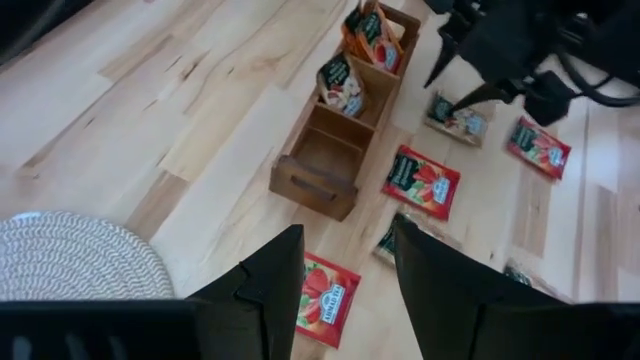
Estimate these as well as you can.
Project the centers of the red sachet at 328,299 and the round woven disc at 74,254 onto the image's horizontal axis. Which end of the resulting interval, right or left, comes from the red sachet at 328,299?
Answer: Right.
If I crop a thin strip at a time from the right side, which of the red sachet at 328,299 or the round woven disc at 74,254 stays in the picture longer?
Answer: The round woven disc.
